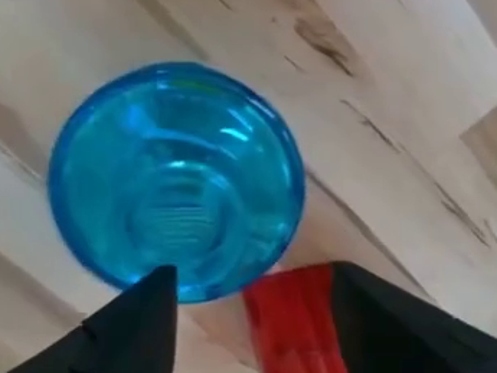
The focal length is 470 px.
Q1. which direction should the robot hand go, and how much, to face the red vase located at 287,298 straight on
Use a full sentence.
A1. In the plane perpendicular to the gripper's axis, the tool must move to align with the red vase located at 287,298 by 22 mm right and 59 mm down.

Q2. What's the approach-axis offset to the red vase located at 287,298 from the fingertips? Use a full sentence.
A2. Only counting the approach direction, the red vase located at 287,298 is forward of the fingertip plane by 88 mm.

